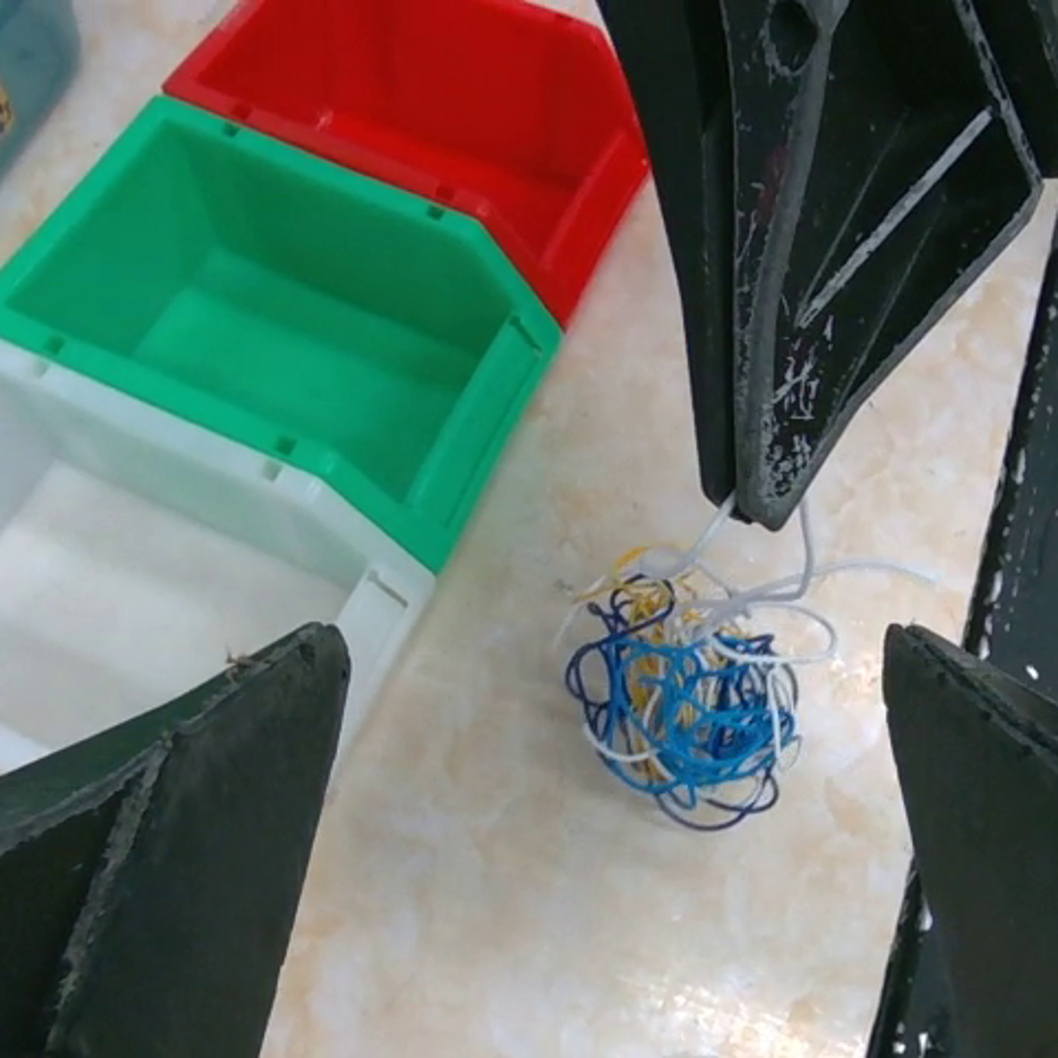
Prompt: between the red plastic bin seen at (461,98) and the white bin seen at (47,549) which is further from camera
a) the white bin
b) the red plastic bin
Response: b) the red plastic bin

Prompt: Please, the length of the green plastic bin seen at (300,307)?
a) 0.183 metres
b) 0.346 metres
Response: a) 0.183 metres

